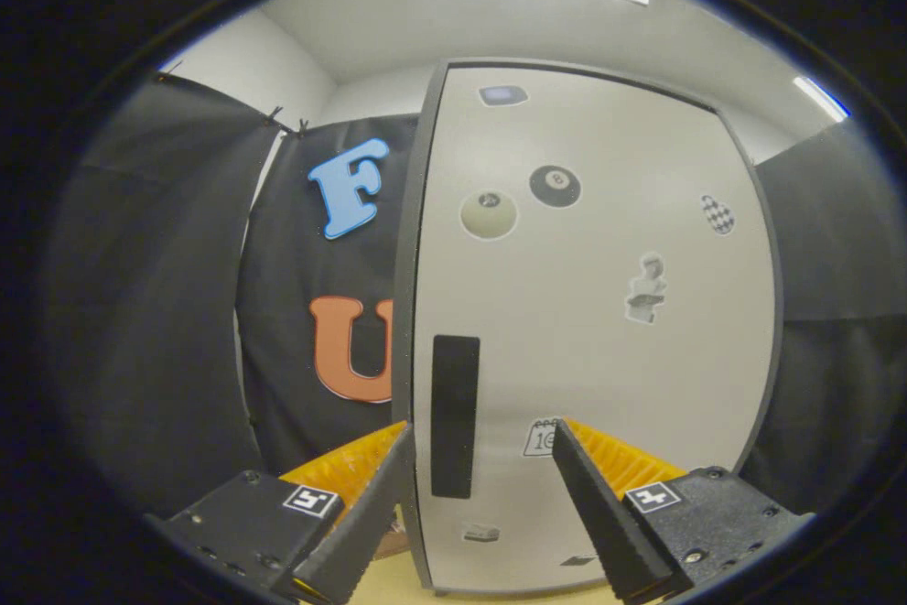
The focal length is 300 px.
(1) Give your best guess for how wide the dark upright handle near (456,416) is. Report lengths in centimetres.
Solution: Approximately 3.3 centimetres.
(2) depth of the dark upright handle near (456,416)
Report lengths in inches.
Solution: Estimated at 8.1 inches.
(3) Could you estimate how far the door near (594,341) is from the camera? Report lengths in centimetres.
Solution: That's 20.7 centimetres.
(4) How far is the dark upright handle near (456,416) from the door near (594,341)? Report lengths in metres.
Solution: Close to 0.119 metres.
